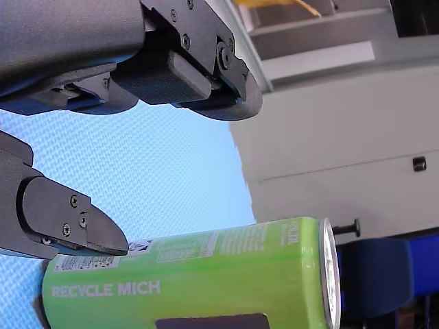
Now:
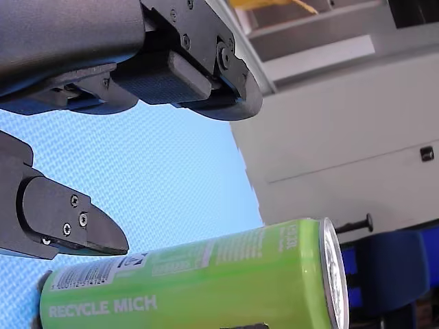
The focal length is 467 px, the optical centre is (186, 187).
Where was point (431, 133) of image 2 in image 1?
[426, 144]
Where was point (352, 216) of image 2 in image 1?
[340, 220]
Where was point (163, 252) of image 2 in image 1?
[168, 240]
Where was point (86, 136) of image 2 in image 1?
[94, 122]
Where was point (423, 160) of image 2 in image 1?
[415, 169]
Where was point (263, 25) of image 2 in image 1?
[265, 24]
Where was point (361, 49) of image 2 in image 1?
[361, 55]
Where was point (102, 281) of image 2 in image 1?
[107, 264]
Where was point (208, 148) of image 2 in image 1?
[207, 142]
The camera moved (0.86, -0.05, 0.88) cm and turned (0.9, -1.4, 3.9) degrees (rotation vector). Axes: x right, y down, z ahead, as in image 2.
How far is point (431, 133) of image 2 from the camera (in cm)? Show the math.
In image 1: (426, 144)
Lens distortion: too large to triangulate
Estimated depth ≈ 217.3 cm
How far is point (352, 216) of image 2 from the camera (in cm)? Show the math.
In image 1: (340, 220)
Lens distortion: too large to triangulate
Estimated depth ≈ 241.1 cm
